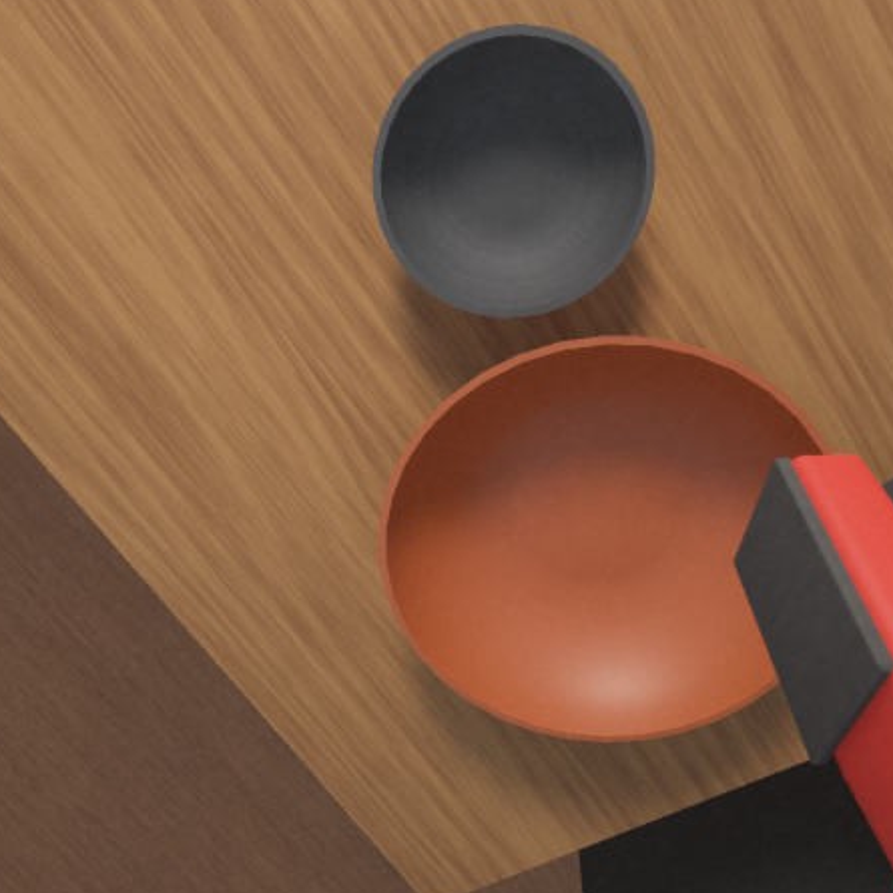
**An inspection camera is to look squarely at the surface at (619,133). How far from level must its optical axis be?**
32 deg

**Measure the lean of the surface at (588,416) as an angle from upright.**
85 deg

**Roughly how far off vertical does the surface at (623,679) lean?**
43 deg

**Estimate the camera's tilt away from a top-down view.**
23 deg

